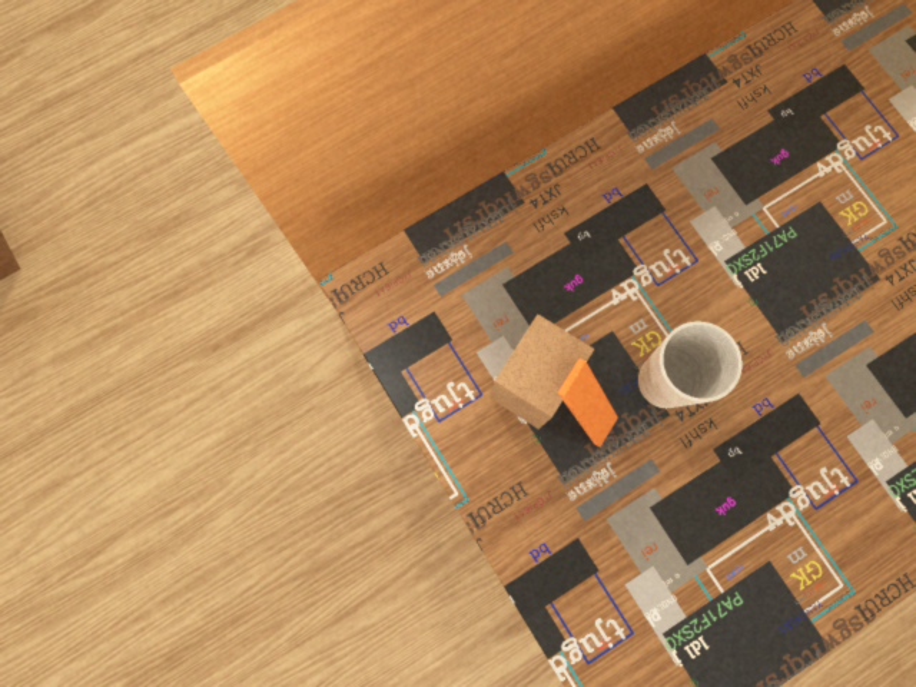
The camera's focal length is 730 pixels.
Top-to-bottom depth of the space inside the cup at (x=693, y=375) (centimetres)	15.3cm
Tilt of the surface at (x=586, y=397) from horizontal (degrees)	64 degrees
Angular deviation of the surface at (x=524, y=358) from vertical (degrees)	90 degrees
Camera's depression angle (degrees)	78 degrees
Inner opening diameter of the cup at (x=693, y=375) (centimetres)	9.1cm
